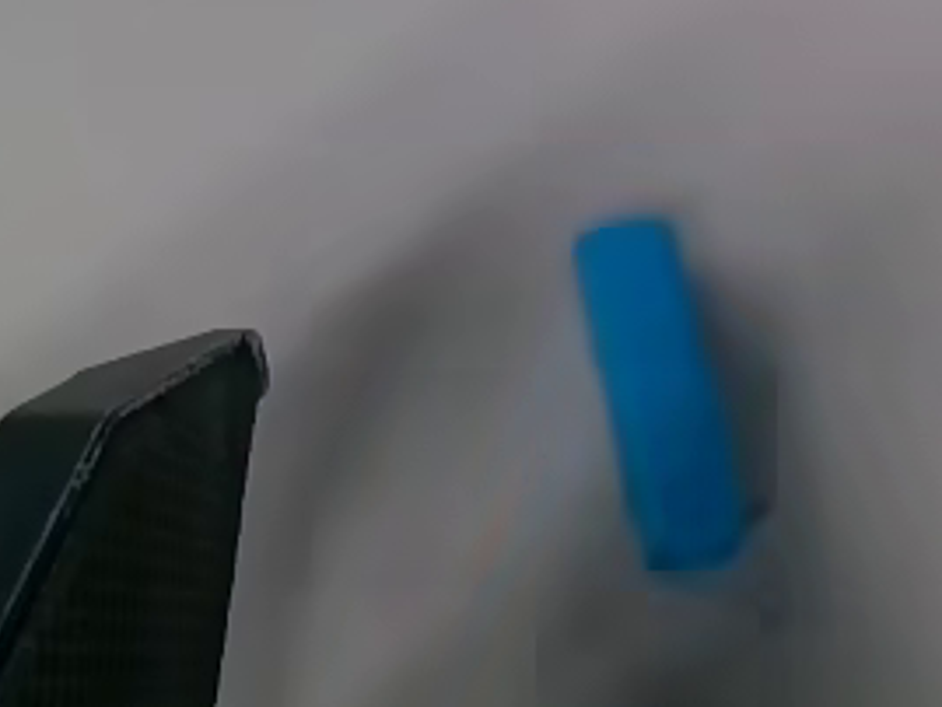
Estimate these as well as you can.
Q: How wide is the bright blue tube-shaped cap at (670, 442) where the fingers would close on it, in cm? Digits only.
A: 1.1
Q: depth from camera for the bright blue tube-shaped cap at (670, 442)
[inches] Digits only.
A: 5.0
